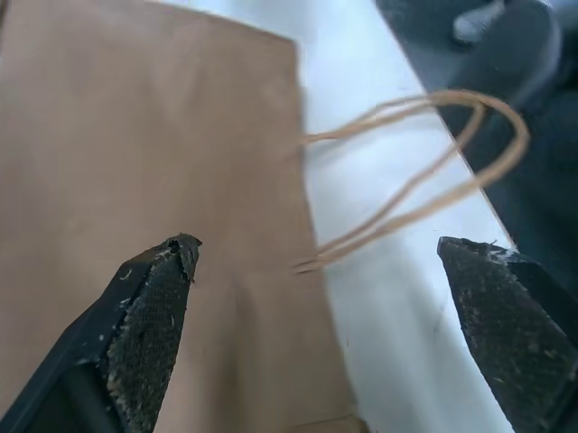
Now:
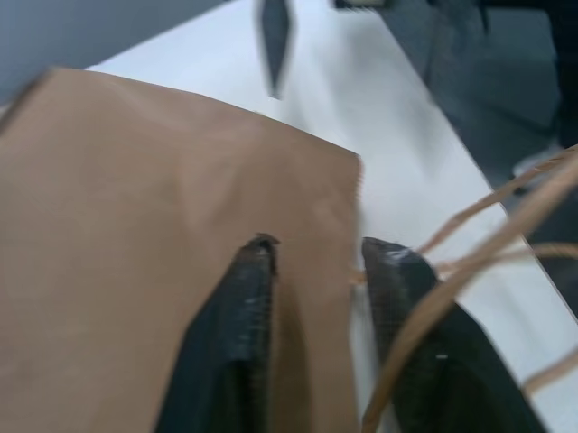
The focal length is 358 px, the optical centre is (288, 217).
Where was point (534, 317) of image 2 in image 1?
[430, 151]
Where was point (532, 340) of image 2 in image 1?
[428, 167]
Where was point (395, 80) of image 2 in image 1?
out of view
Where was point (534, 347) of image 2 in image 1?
[428, 171]
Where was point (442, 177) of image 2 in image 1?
[367, 52]
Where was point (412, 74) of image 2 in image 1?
out of view
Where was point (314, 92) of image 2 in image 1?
out of view
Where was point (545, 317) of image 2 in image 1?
[438, 149]
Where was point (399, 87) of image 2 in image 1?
out of view
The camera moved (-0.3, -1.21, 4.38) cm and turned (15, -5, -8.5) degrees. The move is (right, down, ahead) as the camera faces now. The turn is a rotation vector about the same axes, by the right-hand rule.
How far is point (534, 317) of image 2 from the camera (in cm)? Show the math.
Same point in image 1: (430, 151)
Lens distortion: small
Without the rotation = (430, 151) rotated by (-15, 5, 8.5) degrees = (468, 269)
Parallax in x = 468 - 534 = -66 px
Pixels from centre = 468 - 288 = 180 px
Depth = (focal length * move right - pixels from centre * move ahead) / parallax = (358 * (-0.3) - 180 * 4.38) / (-66) = (-107.4 - 788.4) / (-66) = -895.8 / (-66) = 13.6 cm
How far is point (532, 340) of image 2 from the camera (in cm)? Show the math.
Same point in image 1: (428, 167)
Lens distortion: small
Without the rotation = (428, 167) rotated by (-15, 5, 8.5) degrees = (465, 286)
Parallax in x = 465 - 532 = -67 px
Pixels from centre = 465 - 288 = 177 px
Depth = (focal length * move right - pixels from centre * move ahead) / parallax = (358 * (-0.3) - 177 * 4.38) / (-67) = (-107.4 - 775.26) / (-67) = -882.66 / (-67) = 13.2 cm
